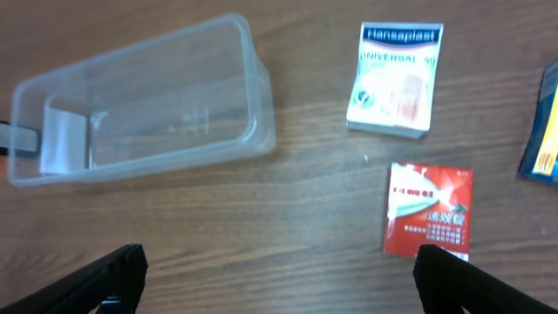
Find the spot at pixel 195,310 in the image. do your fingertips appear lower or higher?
The fingertips are higher in the image.

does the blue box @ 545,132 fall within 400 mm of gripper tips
Yes.

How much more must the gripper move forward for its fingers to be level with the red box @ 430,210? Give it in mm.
143 mm from the fingertips.

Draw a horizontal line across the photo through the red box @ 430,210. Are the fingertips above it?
No.

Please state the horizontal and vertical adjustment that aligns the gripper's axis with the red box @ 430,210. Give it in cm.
Move the gripper 14.0 cm to the right and 8.2 cm down.

